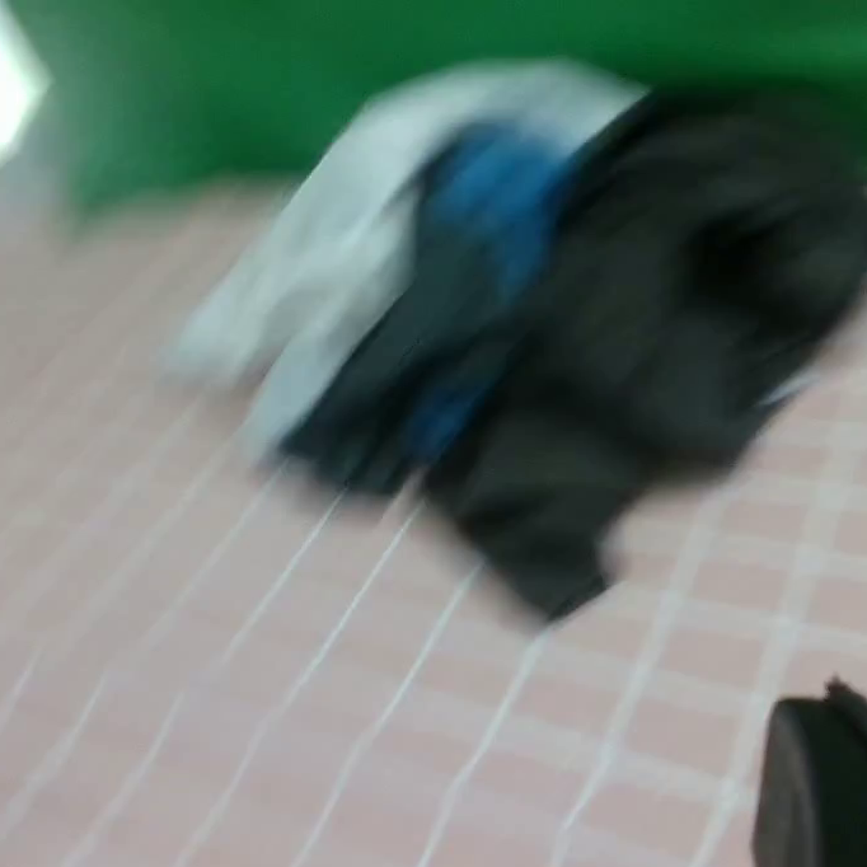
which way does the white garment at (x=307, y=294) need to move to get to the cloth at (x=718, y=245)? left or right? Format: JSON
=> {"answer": "right"}
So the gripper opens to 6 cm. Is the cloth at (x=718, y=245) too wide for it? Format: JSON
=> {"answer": true}
